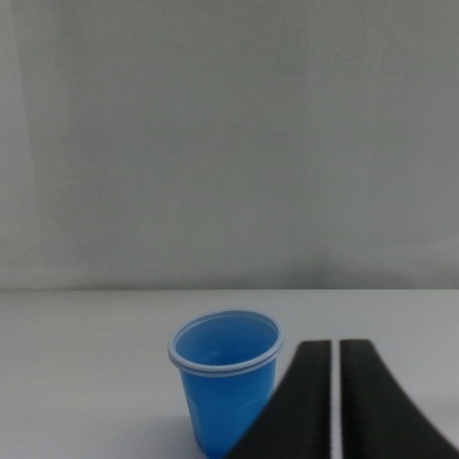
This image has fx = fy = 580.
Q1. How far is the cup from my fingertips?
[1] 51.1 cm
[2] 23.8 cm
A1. [2]

